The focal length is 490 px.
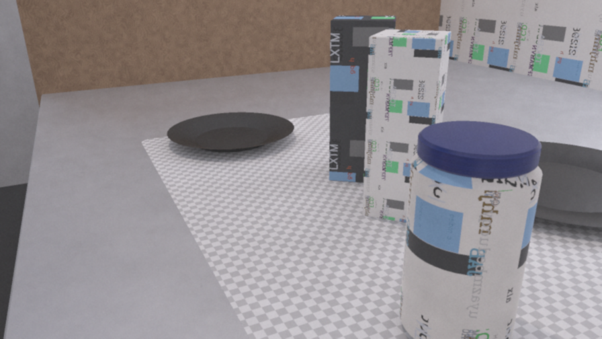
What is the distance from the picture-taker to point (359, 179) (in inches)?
24.36

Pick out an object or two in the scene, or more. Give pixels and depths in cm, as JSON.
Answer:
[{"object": "box", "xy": [400, 112], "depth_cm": 47.9}, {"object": "jar", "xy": [468, 229], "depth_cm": 29.3}, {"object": "plate", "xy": [230, 131], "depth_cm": 81.9}]

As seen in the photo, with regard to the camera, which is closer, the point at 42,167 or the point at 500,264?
the point at 500,264

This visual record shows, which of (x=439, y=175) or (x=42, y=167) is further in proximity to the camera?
(x=42, y=167)

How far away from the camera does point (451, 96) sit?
3.443 feet

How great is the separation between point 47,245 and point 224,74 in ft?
2.839

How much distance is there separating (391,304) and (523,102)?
75.3 centimetres

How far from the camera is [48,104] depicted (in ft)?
3.371

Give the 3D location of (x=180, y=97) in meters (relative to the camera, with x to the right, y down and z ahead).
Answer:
(-0.266, -0.158, 1.070)

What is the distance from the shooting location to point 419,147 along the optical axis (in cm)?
31.2

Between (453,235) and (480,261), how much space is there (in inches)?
0.92

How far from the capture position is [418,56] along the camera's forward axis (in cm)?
45.3

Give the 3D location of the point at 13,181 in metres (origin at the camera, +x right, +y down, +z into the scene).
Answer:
(-1.504, 0.065, 2.535)

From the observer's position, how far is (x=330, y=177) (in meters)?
0.625

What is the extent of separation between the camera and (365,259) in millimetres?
453

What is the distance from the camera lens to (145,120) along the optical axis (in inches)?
35.69

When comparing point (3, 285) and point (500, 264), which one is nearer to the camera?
point (500, 264)
